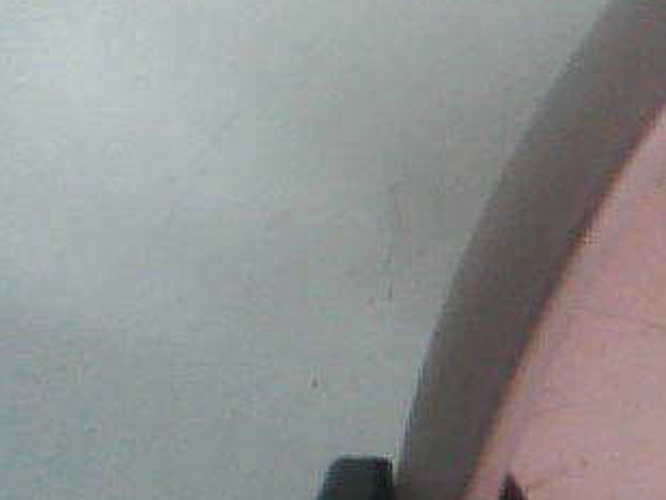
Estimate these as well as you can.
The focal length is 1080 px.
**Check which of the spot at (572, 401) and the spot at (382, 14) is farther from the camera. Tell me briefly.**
Looks like the spot at (382, 14).

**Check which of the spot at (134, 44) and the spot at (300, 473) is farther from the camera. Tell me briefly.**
Looks like the spot at (300, 473).

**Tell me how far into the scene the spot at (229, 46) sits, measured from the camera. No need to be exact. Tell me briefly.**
206 mm, roughly.

